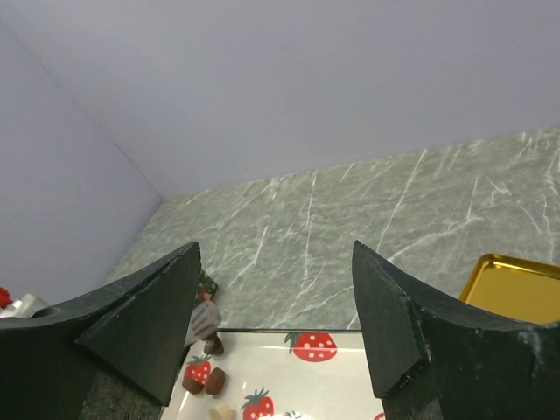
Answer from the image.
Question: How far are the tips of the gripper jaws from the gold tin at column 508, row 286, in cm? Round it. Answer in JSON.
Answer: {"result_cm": 39}

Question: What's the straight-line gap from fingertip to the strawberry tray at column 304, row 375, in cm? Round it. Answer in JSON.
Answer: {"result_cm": 37}

